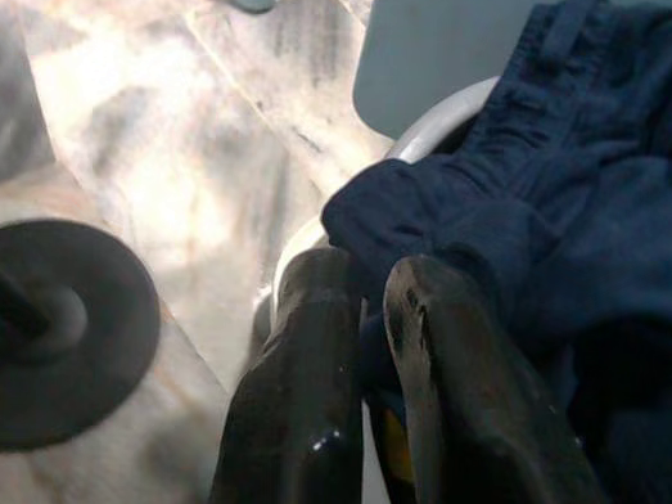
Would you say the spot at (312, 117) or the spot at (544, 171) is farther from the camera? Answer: the spot at (312, 117)
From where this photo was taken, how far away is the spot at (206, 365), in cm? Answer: 70.7 cm
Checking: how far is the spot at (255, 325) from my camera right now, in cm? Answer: 74.7 cm
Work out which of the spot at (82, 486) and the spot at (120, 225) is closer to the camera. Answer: the spot at (82, 486)
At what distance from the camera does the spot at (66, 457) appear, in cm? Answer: 62.8 cm
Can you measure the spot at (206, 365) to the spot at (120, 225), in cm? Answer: 24.0 cm
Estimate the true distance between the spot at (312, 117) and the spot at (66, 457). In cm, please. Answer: 61.6 cm
